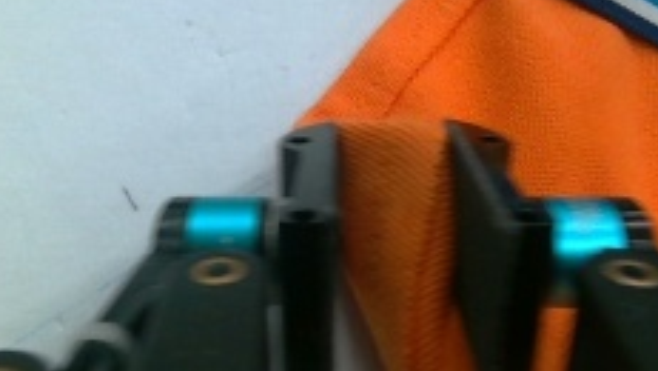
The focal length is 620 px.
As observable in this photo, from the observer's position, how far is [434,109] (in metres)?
0.11

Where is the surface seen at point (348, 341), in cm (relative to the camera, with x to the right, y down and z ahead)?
(0.3, 2.3, 9.1)

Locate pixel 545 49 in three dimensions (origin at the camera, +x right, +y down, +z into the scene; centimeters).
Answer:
(4.1, -2.6, 11.7)

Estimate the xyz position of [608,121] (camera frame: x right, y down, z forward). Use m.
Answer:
(0.050, -0.012, 0.110)

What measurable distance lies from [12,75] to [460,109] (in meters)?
0.09

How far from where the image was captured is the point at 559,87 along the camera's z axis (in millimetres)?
113

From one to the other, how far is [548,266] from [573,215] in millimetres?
11

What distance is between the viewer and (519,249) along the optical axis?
7.4 centimetres

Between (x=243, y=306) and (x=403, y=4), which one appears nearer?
(x=243, y=306)

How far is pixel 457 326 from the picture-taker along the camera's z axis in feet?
0.29

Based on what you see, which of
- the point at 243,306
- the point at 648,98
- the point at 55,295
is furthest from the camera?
the point at 648,98

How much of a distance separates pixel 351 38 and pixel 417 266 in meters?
0.07

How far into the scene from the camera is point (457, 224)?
89mm

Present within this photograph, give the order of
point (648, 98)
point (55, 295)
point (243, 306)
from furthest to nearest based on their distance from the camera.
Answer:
1. point (648, 98)
2. point (55, 295)
3. point (243, 306)

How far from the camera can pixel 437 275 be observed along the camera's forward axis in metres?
0.09

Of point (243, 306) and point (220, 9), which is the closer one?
point (243, 306)

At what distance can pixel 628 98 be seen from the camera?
115 mm

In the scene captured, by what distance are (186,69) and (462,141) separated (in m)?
0.06

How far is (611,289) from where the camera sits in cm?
6.8

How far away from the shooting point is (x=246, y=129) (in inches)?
4.82

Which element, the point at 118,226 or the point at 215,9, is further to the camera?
the point at 215,9

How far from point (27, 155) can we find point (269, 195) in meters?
0.05

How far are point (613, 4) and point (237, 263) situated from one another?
0.353 feet
